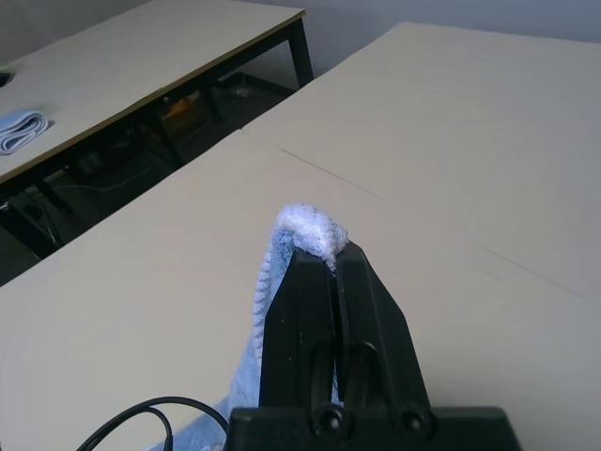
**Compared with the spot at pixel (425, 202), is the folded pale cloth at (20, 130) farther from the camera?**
Yes.

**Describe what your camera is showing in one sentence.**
My black gripper is pinching a light-blue cloth above a pale tabletop, with another table behind it that has a folded cloth on it.

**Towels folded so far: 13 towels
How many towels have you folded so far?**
I have folded 13 towels so far.

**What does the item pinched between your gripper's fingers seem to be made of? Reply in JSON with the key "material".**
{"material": "soft, fuzzy fabric"}

